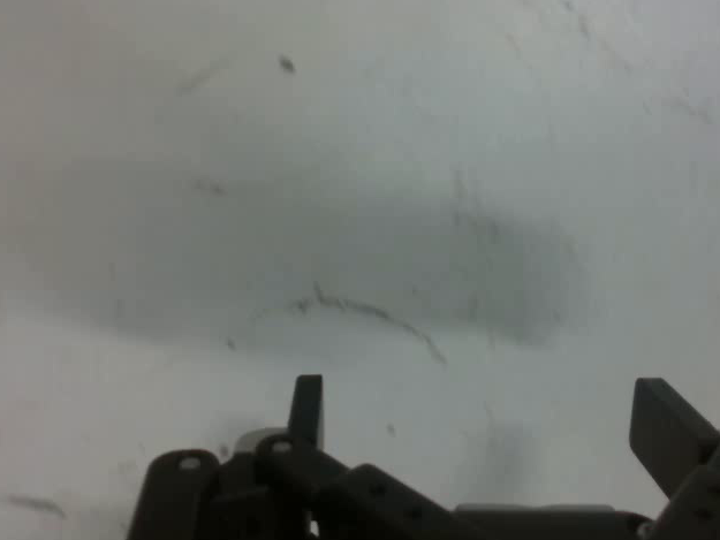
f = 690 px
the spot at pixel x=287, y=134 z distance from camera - 237 mm
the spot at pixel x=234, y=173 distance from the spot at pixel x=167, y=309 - 51 mm
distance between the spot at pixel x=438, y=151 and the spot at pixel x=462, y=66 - 30 mm
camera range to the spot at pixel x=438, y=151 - 241 mm
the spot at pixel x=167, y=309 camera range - 234 mm
